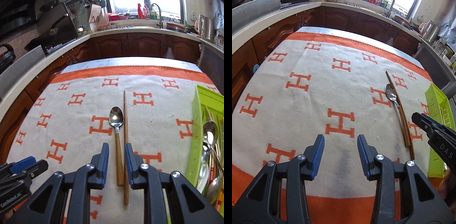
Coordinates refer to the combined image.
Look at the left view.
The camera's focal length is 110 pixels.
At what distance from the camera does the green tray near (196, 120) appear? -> 15.0 cm
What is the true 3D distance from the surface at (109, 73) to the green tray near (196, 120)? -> 29.3 cm
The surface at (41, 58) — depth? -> 43.9 cm
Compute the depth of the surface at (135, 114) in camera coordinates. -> 21.1 cm
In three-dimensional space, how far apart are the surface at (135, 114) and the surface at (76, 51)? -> 74.8 cm
